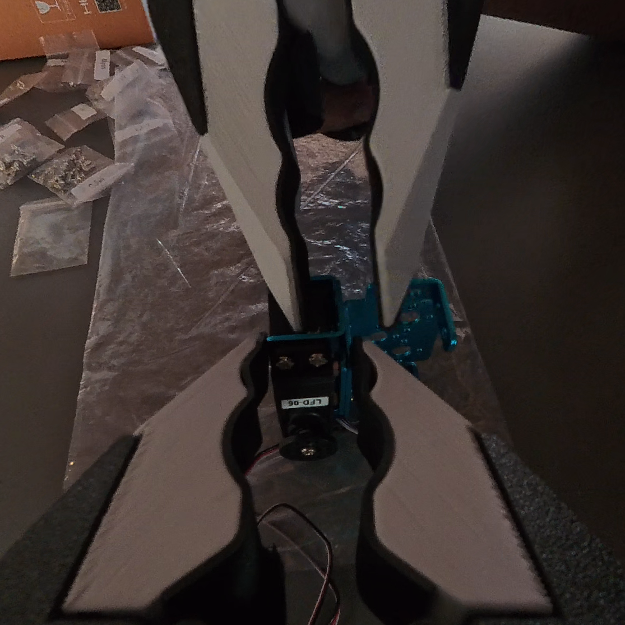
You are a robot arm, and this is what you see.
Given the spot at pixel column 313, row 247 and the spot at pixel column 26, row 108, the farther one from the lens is the spot at pixel column 26, row 108.
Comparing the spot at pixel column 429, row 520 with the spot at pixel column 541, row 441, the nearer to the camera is the spot at pixel column 429, row 520.
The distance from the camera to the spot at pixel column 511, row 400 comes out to 18.3 cm.
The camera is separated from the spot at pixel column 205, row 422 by 9.4 cm.
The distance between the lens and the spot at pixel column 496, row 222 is 24.6 cm.
